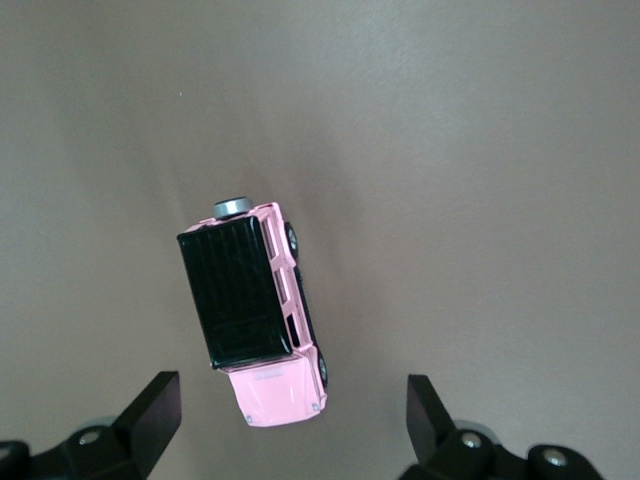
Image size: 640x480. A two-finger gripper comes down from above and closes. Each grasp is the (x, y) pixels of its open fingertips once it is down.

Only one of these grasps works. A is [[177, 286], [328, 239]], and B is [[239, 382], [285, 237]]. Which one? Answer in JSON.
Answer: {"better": "A", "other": "too_narrow"}

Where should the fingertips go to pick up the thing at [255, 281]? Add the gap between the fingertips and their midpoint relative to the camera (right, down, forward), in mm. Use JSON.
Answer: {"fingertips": [[187, 317], [340, 305]], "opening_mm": 84, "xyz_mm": [-32, 37, 205]}

